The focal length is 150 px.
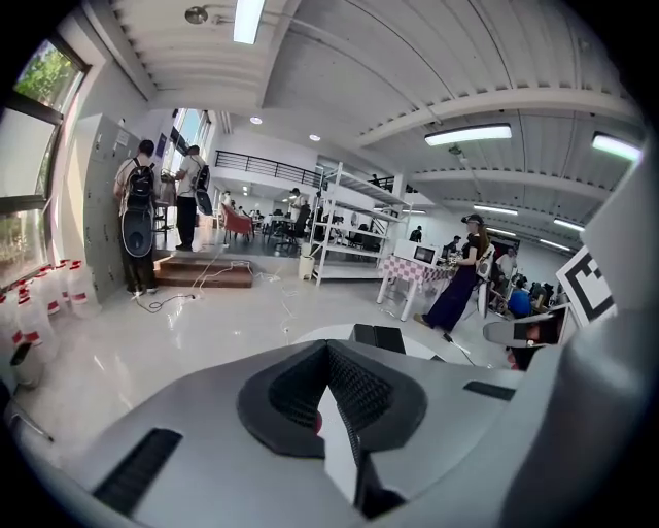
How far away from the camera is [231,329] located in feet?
3.927

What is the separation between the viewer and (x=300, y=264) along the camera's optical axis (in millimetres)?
2746

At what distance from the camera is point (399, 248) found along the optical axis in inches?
79.27

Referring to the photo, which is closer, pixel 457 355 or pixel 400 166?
pixel 457 355

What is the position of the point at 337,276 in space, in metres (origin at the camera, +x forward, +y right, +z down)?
(2.700, 0.209, 0.183)

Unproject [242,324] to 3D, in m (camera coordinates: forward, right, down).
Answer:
(1.302, -0.772, 0.541)

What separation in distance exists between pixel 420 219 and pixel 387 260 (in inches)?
194.21

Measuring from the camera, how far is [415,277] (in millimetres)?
1729

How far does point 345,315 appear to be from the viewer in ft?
6.069

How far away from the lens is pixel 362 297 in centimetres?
245.0

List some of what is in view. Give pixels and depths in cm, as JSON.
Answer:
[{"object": "telephone", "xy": [380, 337], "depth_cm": 32.8}]

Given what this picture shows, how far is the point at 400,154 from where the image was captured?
276.7cm

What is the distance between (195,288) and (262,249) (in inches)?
64.85

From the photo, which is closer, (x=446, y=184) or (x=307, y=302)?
(x=307, y=302)

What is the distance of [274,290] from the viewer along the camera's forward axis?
6.882ft

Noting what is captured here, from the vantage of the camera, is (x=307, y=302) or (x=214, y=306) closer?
(x=214, y=306)

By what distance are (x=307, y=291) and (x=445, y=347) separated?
6.383ft

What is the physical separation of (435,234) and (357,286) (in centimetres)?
455.1
